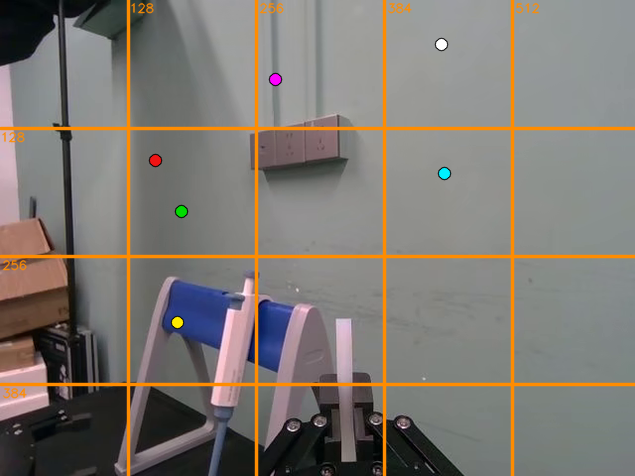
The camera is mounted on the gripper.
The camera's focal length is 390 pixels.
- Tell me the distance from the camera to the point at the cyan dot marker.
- 0.690 m
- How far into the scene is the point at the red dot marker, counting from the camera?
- 1.286 m
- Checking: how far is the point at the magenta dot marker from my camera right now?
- 0.932 m
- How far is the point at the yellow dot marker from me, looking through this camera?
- 0.547 m
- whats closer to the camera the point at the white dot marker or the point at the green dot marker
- The point at the white dot marker
